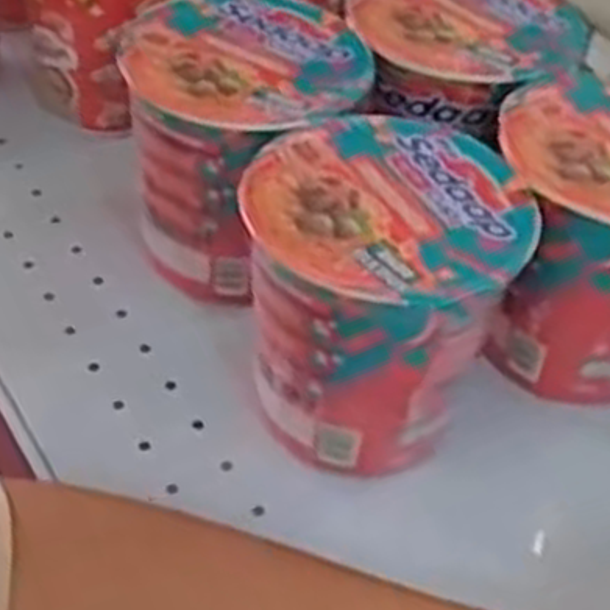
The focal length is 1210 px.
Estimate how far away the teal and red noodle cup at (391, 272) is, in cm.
48.3
